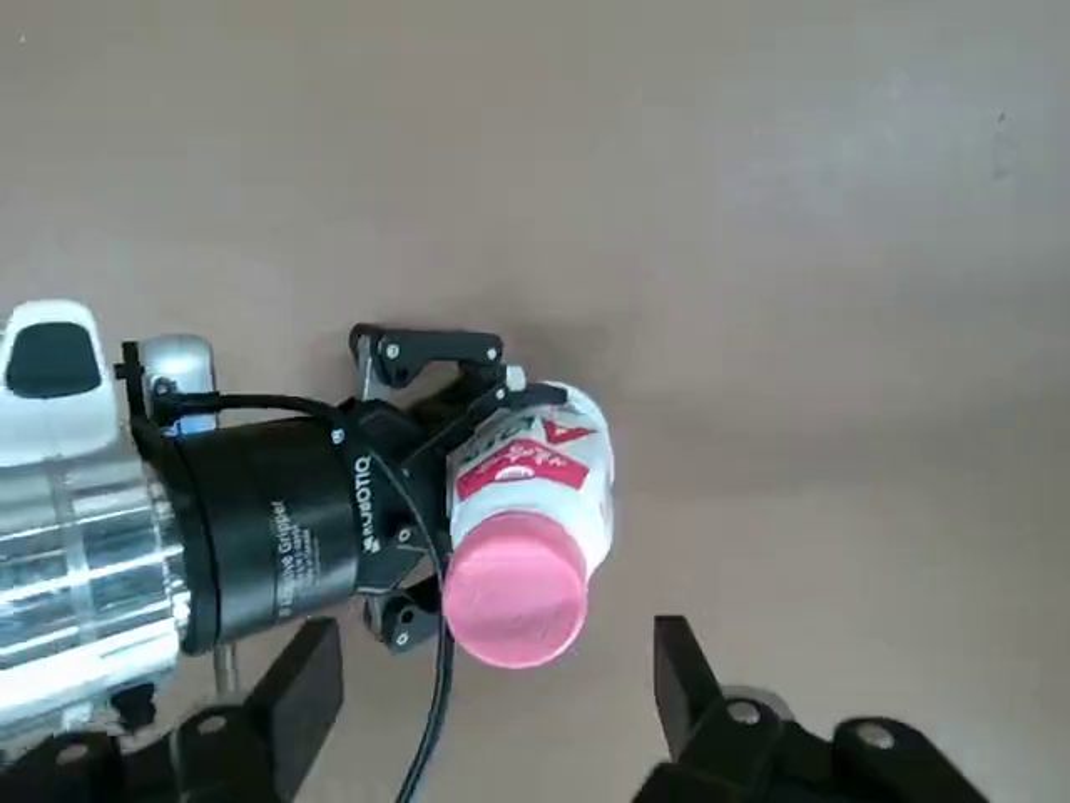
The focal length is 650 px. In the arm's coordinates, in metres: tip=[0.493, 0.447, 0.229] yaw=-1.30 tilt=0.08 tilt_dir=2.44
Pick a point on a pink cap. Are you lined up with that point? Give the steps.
Pink cap: at (514, 598)
Going straight down, the gripper lands at: (511, 591)
Gap right in the image ≈ 0.000 m
Gap up in the image ≈ -0.002 m
Image right, in the arm's axes = (cos(yaw), sin(yaw)) = (cos(-1.30), sin(-1.30)) = (0.267, -0.964)
Image up, in the arm's axes = (-sin(yaw), cos(yaw)) = (0.964, 0.267)
Move = gap right × image right + gap up × image up = 0.000 × (0.267, -0.964) + (-0.002) × (0.964, 0.267) = (-0.002, -0.001) m
New position = tip + move = (0.493, 0.447) + (-0.002, -0.001) = (0.491, 0.446) m
Length of the move = √((-0.002)² + (-0.001)²) = 0.002 m
Lined up (within 0.02 m)? 0.002 < 0.02, so yes
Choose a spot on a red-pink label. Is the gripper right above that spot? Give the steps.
Red-pink label: at (522, 459)
Going straight down, the gripper lands at: (511, 591)
Gap right in the image ≈ -0.002 m
Gap up in the image ≈ 0.023 m
Image right, in the arm's axes = (cos(yaw), sin(yaw)) = (cos(-1.30), sin(-1.30)) = (0.267, -0.964)
Image up, in the arm's axes = (-sin(yaw), cos(yaw)) = (0.964, 0.267)
Move = gap right × image right + gap up × image up = -0.002 × (0.267, -0.964) + 0.023 × (0.964, 0.267) = (0.022, 0.008) m
New position = tip + move = (0.493, 0.447) + (0.022, 0.008) = (0.515, 0.455) m
Length of the move = √(0.022² + 0.008²) = 0.023 m
Lined up (within 0.02 m)? 0.023 ≥ 0.02, so no
